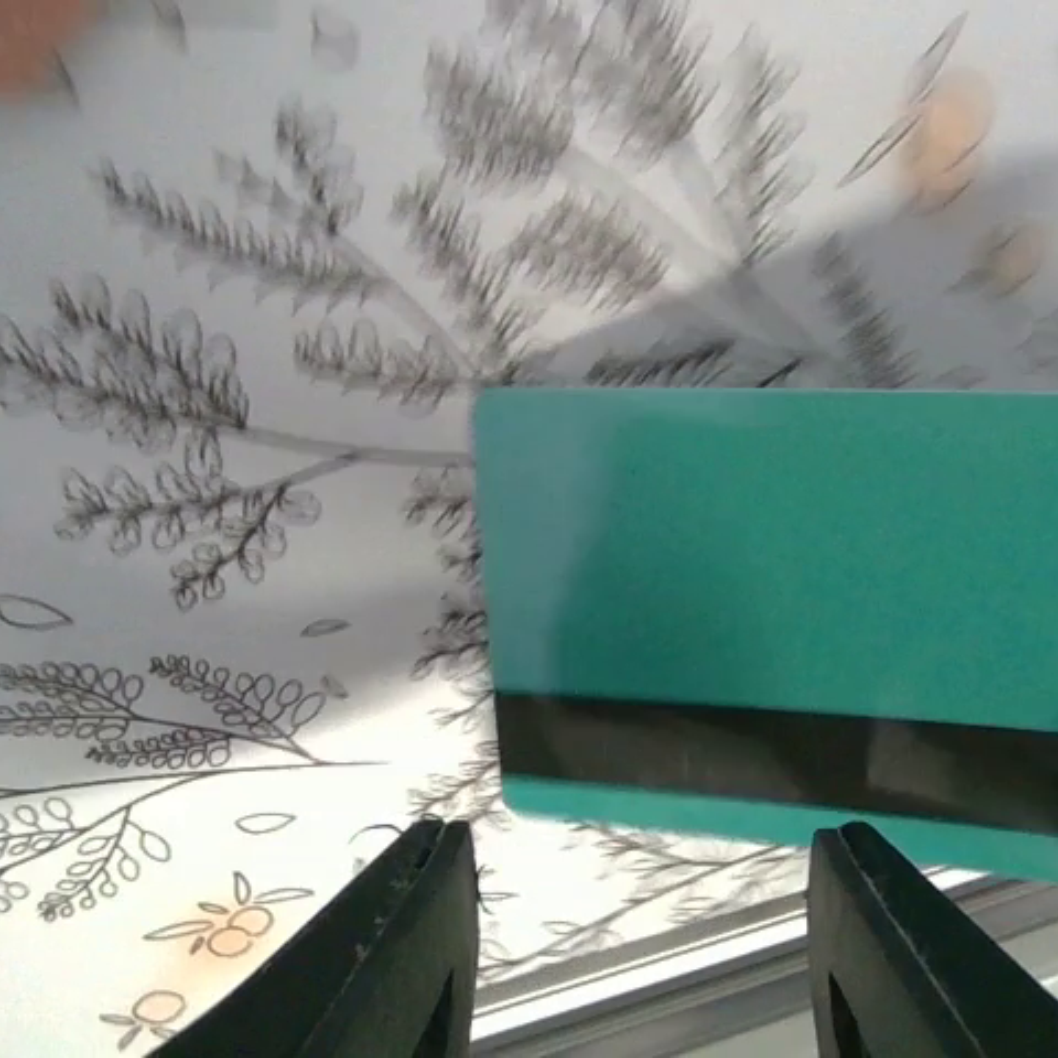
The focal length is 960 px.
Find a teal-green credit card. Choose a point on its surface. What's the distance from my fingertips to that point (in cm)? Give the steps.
Where the fingertips would meet: pixel (648, 871), depth ≈ 9.5 cm
Teal-green credit card: pixel (979, 560), depth ≈ 10.1 cm
Forward = object depth - fingertip depth = 10.1 - 9.5 = 0.6 cm
Right of the fingertips ≈ 3.5 cm
Down from the fingertips ≈ -3.1 cm
Total distance = √(forward² + right² + down²) = √(0.6² + 3.5² + (-3.1)²) = 4.7 cm
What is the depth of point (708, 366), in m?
0.11
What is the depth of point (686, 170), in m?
0.10
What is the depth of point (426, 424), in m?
0.10
